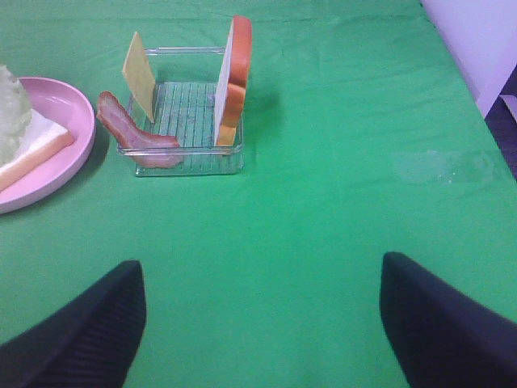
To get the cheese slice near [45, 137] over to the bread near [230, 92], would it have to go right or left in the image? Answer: right
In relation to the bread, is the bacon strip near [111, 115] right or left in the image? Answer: left
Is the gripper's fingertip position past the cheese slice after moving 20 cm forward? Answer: no
